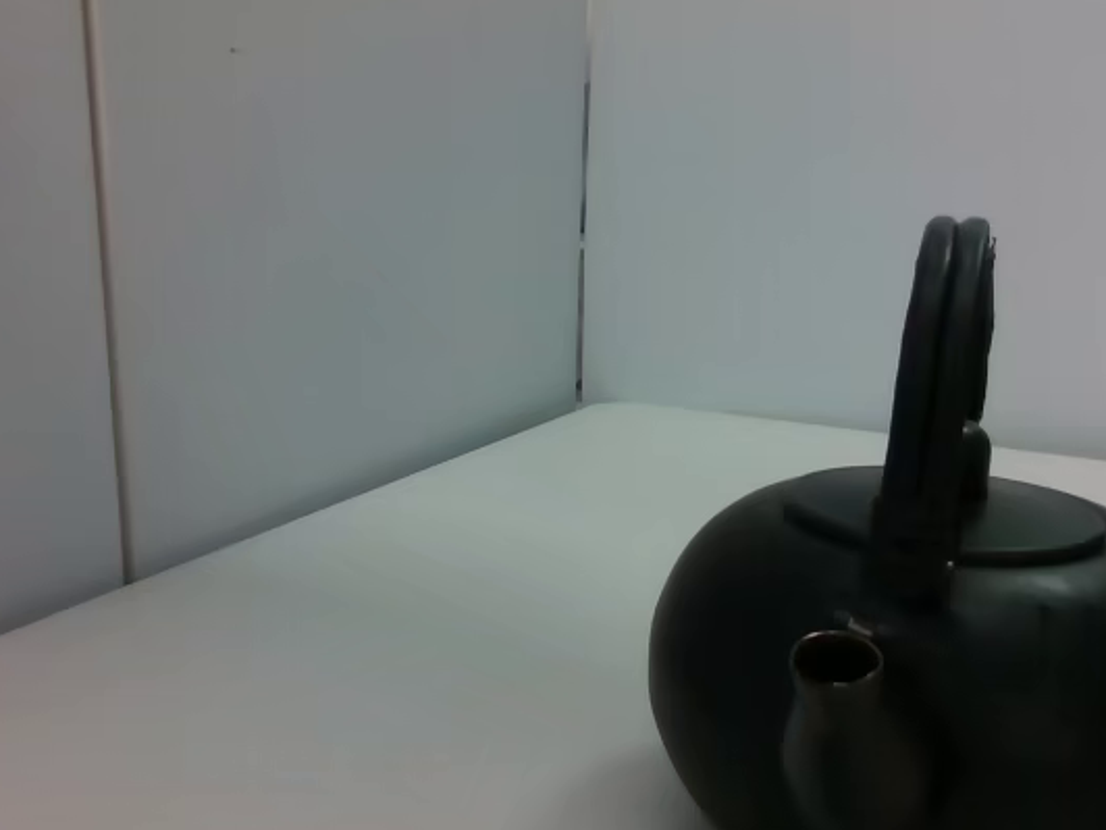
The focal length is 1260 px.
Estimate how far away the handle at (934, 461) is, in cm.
27.7
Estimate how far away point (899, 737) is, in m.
0.246
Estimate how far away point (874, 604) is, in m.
0.267
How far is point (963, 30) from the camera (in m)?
0.672
